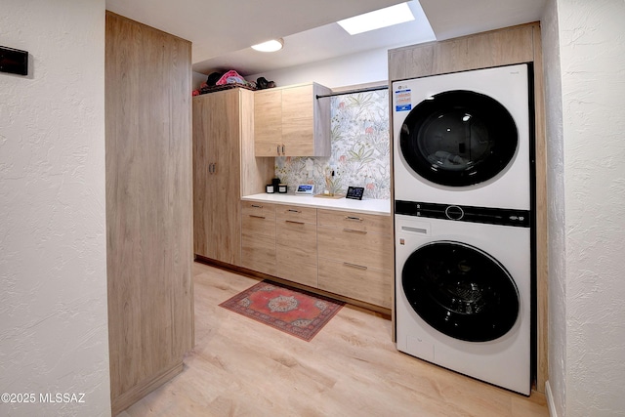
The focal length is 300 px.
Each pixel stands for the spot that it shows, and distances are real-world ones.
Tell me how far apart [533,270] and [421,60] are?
141 cm

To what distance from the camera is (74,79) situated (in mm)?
1130

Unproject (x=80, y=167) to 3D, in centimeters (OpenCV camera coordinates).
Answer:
(-91, -16, 116)

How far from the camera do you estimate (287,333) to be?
7.67ft

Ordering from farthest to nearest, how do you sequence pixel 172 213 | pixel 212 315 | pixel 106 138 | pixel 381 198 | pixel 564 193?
pixel 381 198
pixel 212 315
pixel 172 213
pixel 106 138
pixel 564 193

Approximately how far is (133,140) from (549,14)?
6.99 ft

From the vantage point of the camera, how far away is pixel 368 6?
58.8 inches

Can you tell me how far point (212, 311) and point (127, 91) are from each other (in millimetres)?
1926

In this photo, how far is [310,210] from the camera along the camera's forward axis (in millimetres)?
2896

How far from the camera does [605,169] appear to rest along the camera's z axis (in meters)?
1.16

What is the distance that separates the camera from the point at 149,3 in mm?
1387

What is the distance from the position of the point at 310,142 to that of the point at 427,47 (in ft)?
4.96

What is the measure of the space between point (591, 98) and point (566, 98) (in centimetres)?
8

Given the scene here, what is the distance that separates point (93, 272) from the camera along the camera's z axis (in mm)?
1219

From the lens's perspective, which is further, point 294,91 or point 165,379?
point 294,91

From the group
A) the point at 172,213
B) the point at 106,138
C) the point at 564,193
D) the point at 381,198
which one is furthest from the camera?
the point at 381,198

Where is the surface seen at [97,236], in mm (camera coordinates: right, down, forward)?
(-892, 117, 1229)

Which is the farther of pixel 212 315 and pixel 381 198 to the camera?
pixel 381 198

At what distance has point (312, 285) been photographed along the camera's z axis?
2.94 meters

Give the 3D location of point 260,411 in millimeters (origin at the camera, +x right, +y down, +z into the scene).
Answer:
(-284, 1103, 1611)

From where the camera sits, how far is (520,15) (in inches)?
60.4

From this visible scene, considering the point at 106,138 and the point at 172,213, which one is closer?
the point at 106,138

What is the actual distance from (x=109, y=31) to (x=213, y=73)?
2340mm
